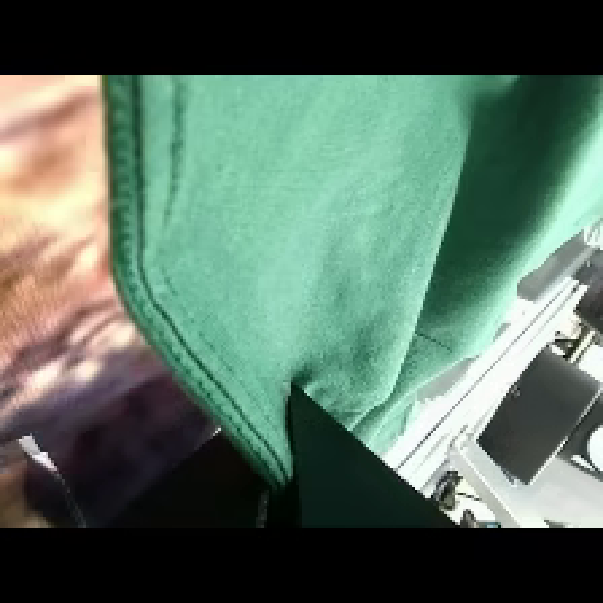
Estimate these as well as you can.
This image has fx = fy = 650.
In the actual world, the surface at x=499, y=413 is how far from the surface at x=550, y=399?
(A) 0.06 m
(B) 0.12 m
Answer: (A)
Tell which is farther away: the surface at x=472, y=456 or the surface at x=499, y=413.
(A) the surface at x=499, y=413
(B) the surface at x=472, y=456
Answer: (A)
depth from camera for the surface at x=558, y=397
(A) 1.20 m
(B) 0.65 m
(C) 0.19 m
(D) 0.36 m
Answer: (B)
